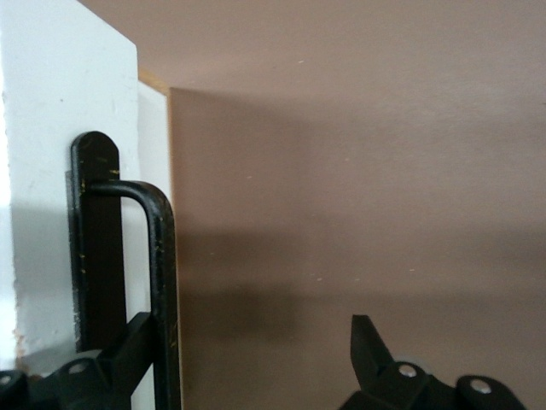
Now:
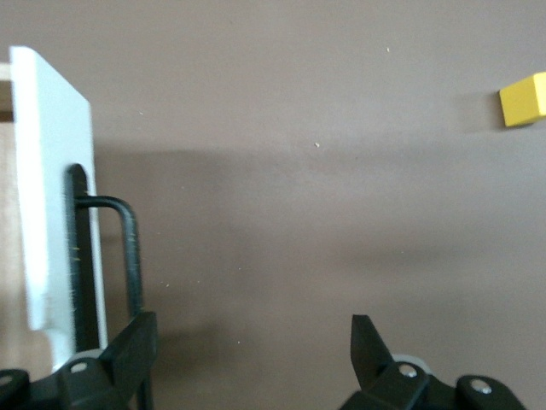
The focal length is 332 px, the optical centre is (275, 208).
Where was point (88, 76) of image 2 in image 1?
[240, 17]
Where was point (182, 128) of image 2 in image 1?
[351, 81]
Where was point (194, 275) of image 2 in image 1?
[352, 272]
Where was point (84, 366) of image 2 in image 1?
on the gripper
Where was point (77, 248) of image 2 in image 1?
moved
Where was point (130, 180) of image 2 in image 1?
[283, 148]
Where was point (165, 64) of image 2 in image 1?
out of view
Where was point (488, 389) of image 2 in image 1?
on the gripper
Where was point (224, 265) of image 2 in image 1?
[392, 264]
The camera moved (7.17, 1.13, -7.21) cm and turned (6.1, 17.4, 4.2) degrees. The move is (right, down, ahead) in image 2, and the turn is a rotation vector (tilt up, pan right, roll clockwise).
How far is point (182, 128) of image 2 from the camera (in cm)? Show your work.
In image 1: (351, 81)
Lens distortion: small
With the camera's turn undone = (351, 81) rotated by (-6.1, -17.4, -4.2) degrees = (240, 121)
Disparity in x = 240 − 182 = 58 px
Pixels from centre = 240 − 275 = -35 px
Depth = (focal length × move right − pixels from centre × move ahead) / disparity = (332 × 7.17 − (-35) × (-7.21)) / 58 = (2380.44 − 252.35) / 58 = 2128.09 / 58 = 36.7 cm
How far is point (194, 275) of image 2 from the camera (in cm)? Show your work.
In image 1: (352, 272)
Lens distortion: small
With the camera's turn undone = (352, 272) rotated by (-6.1, -17.4, -4.2) degrees = (256, 305)
Disparity in x = 256 − 194 = 62 px
Pixels from centre = 256 − 275 = -19 px
Depth = (focal length × move right − pixels from centre × move ahead) / disparity = (332 × 7.17 − (-19) × (-7.21)) / 62 = (2380.44 − 136.99) / 62 = 2243.45 / 62 = 36.2 cm
